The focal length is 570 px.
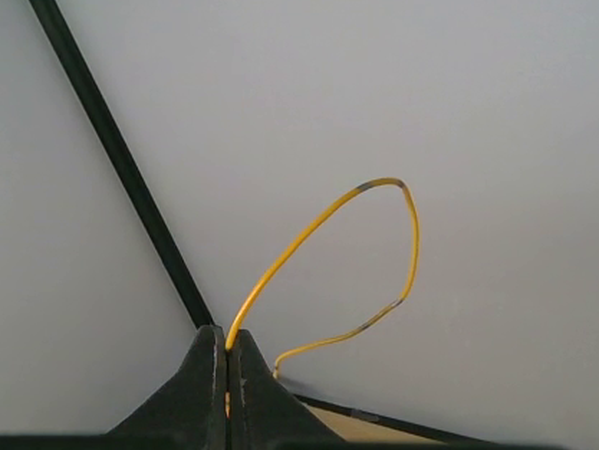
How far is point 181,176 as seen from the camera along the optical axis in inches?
39.63

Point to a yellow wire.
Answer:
(326, 214)

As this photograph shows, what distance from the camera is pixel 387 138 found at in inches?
27.29

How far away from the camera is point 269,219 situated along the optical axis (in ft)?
2.997

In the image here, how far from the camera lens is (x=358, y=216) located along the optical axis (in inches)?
31.03

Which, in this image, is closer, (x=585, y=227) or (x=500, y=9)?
(x=500, y=9)

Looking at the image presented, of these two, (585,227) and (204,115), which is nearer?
(585,227)

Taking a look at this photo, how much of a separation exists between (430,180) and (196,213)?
1.633ft

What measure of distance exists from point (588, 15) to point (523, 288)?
1.010ft

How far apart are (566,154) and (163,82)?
1.956ft

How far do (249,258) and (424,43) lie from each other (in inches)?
20.49

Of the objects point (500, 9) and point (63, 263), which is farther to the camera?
point (63, 263)

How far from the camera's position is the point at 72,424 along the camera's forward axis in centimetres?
100.1

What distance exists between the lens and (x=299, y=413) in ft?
0.278

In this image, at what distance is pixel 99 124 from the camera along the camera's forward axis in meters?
1.050

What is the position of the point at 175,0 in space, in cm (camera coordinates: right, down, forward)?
(-17.1, -30.7, 78.6)

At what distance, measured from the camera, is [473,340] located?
78.2cm

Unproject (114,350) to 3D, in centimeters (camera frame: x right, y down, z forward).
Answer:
(-36.7, 24.7, 107.5)
